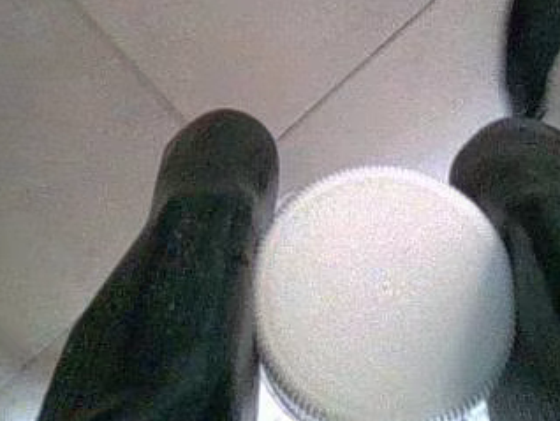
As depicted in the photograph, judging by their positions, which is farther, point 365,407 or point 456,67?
point 456,67

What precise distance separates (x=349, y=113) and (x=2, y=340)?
433mm

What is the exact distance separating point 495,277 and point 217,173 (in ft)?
0.11

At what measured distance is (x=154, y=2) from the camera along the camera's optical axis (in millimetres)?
602

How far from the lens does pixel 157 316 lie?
0.07 m

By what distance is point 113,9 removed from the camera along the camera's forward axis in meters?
0.61

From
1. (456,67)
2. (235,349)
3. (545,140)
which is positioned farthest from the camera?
(456,67)

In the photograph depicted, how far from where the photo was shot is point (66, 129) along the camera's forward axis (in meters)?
0.66

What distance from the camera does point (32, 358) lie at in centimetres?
75.7

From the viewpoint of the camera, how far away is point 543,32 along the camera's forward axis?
0.54 meters

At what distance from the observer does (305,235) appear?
79 mm

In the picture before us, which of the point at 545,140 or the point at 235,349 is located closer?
the point at 235,349

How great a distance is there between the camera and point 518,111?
1.863 feet

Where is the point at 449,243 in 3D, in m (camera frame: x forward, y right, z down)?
(0.077, 0.018, 0.003)

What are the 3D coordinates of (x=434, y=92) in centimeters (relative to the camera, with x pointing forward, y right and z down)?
(58.3, 12.9, -9.8)

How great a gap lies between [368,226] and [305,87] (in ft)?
1.75

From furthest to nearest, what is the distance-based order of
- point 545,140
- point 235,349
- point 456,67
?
point 456,67
point 545,140
point 235,349

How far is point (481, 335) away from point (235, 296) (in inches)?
1.01

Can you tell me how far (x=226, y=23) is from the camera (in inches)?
23.48

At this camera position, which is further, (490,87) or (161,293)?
(490,87)

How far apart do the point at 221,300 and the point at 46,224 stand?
0.66m

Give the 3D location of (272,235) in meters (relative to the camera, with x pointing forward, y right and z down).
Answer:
(0.080, -0.001, 0.002)

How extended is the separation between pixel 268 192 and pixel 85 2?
1.897 ft
